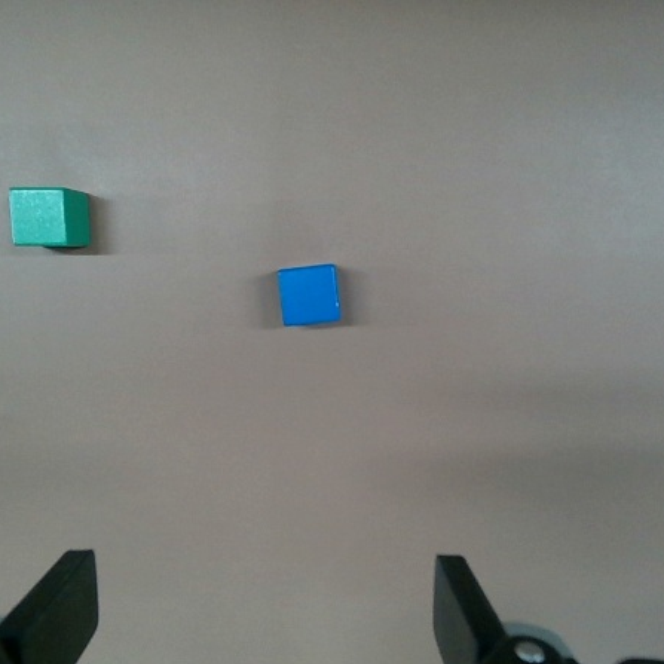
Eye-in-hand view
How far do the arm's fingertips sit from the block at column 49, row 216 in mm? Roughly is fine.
around 437 mm
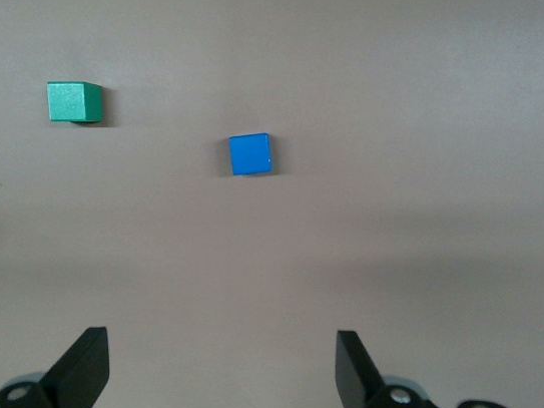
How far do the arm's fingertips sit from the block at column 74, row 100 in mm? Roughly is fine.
around 437 mm
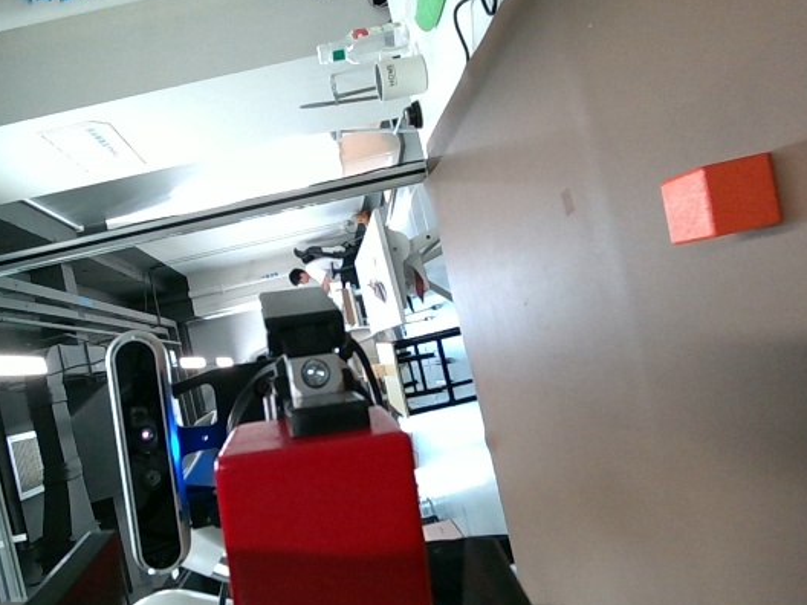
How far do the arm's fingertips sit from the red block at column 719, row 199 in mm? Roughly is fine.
around 397 mm
